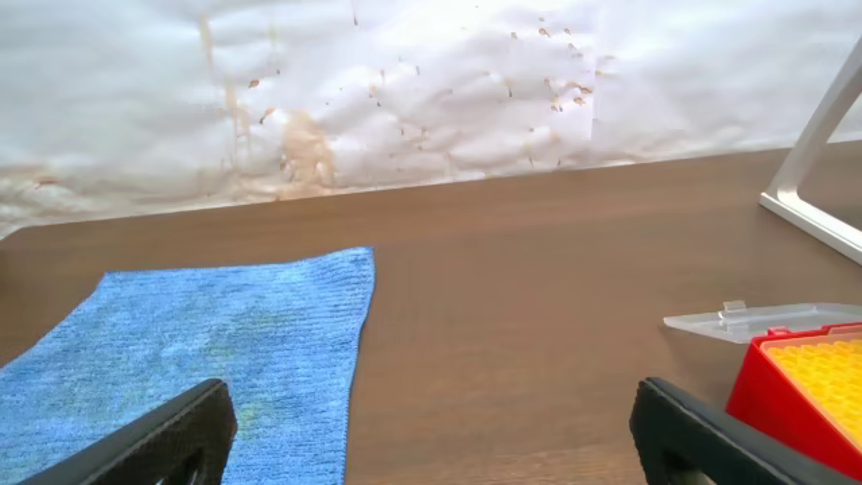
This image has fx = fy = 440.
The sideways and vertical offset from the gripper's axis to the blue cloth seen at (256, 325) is 158 millimeters left and 157 millimeters down.
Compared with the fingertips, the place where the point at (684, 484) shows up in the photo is lower.
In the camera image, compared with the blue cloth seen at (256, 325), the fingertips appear lower.
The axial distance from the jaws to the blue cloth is 225 millimeters.
